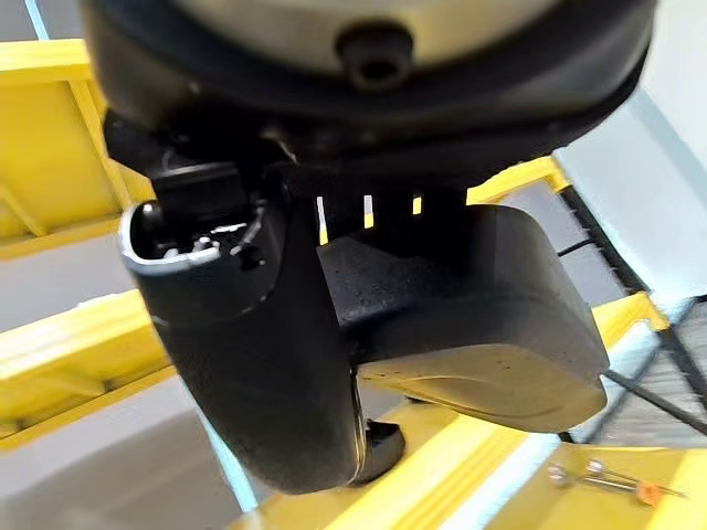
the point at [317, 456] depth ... 7.6 centimetres.
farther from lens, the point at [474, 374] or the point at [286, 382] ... The point at [474, 374].
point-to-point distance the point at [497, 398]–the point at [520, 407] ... 1.6 centimetres.
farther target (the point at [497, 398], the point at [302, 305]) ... The point at [497, 398].
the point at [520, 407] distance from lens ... 11.7 centimetres.
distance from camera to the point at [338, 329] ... 7.7 centimetres.
